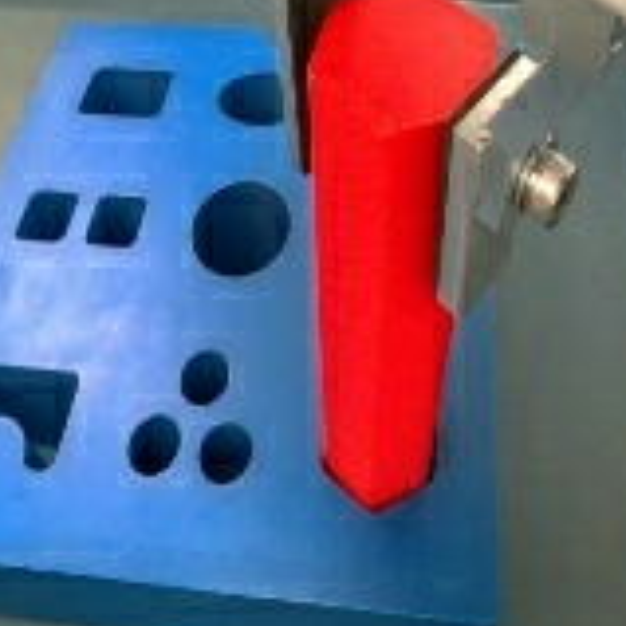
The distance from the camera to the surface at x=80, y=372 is 239 millimeters.
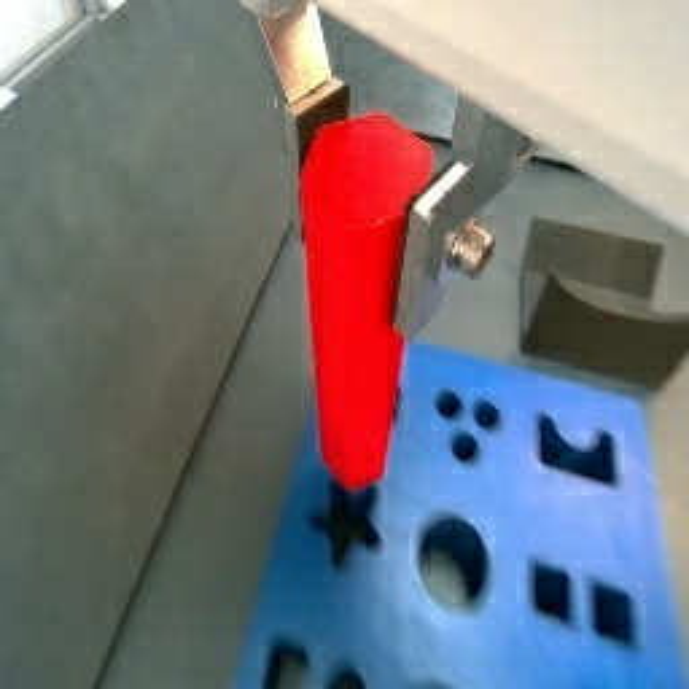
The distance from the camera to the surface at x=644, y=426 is 286 millimeters.
